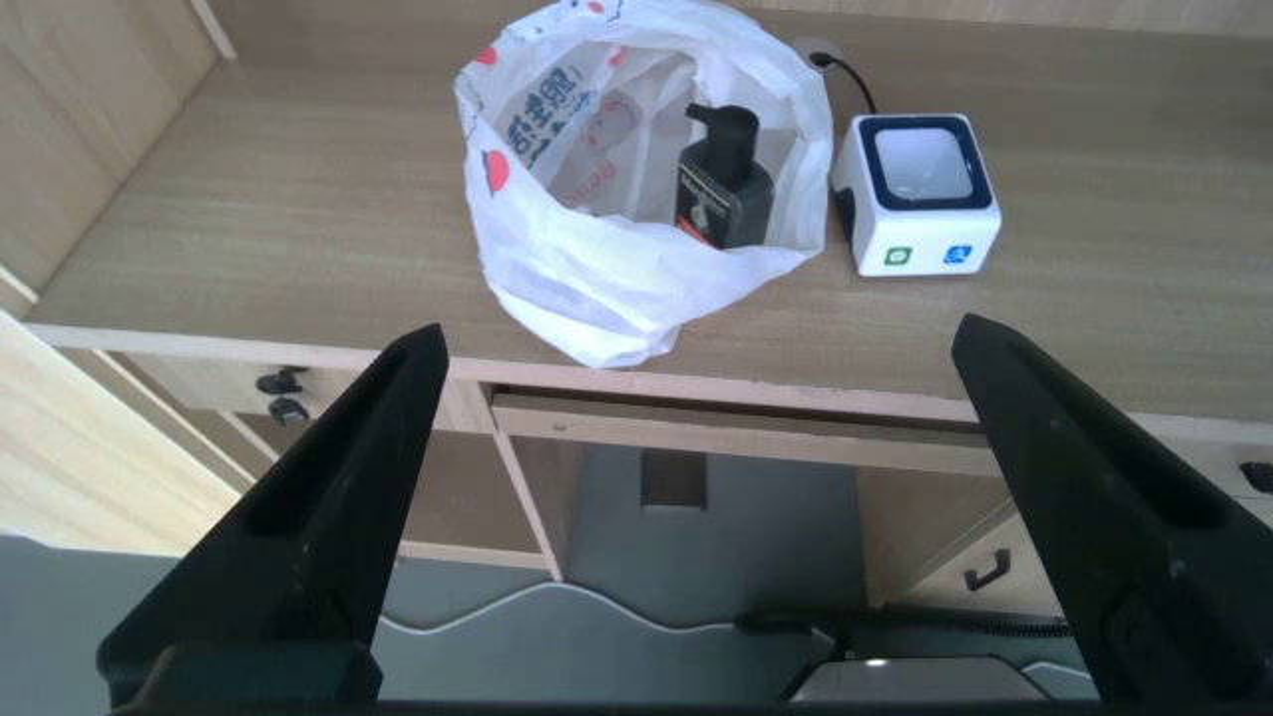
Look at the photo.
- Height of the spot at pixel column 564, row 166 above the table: 2.0 centimeters.
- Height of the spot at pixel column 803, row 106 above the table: 6.2 centimeters.
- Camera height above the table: 38.0 centimeters.
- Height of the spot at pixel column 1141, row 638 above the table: 29.6 centimeters.
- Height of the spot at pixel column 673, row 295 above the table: 5.1 centimeters.
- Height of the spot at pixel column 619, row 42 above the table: 6.6 centimeters.
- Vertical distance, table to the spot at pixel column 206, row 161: 0.0 centimeters.
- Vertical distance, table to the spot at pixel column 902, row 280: 0.0 centimeters.
